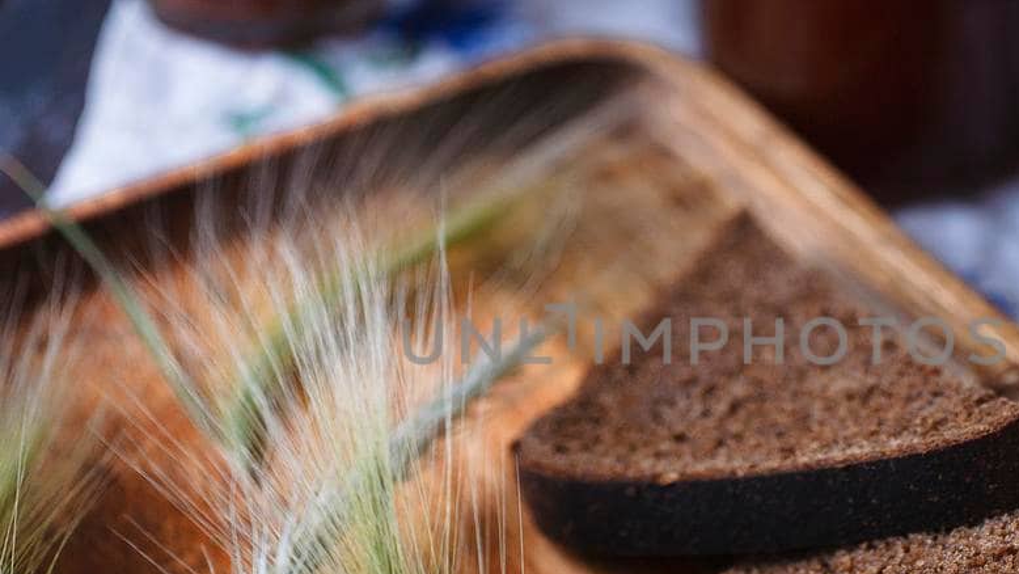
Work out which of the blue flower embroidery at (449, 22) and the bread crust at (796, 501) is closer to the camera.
bread crust

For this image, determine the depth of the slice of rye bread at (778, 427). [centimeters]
54.0

